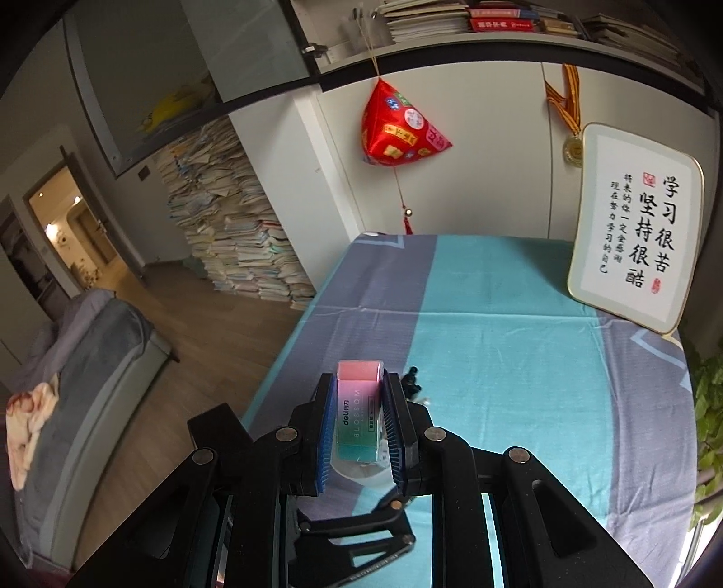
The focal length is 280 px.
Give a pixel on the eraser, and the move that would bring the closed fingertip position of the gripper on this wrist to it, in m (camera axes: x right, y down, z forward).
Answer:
[359, 410], offset (-0.001, 0.005, -0.019)

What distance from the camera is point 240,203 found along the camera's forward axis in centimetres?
92.5

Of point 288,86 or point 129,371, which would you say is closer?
point 288,86

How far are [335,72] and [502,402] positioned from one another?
728 millimetres

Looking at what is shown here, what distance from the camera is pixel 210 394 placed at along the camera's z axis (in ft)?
3.50

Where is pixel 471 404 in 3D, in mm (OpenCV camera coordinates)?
(117, 100, 262)

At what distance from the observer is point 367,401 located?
0.364ft

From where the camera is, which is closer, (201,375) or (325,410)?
(325,410)

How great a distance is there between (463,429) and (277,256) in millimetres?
1049

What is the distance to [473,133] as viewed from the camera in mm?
471

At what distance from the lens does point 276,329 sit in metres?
1.24

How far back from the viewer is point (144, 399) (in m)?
1.16

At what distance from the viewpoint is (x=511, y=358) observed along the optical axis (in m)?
0.28

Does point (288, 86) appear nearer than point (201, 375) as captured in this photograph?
Yes

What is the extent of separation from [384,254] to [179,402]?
3.989 feet

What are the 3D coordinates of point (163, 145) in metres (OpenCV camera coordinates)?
(-0.297, -0.247, 0.289)

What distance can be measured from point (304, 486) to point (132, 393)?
156.6cm

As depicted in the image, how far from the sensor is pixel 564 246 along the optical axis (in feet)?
1.20
